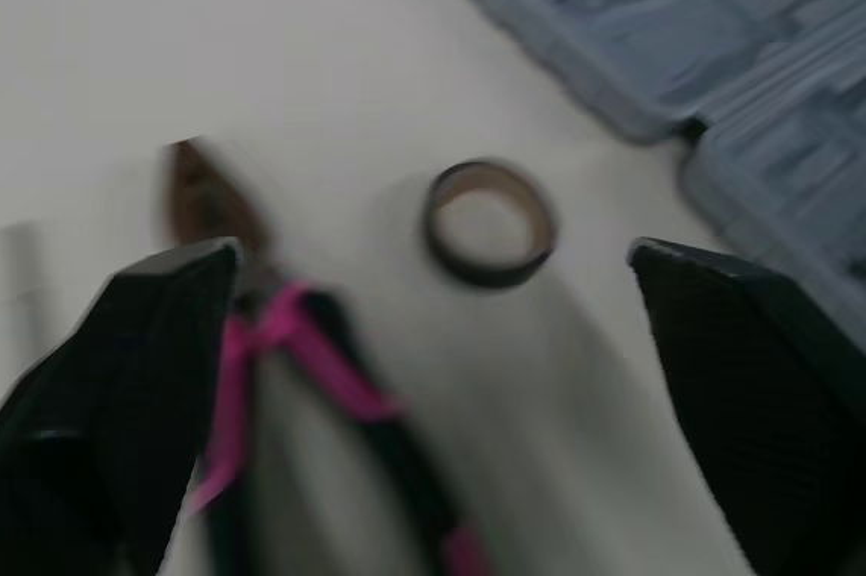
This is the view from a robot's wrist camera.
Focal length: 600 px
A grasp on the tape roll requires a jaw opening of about 4.3 cm.
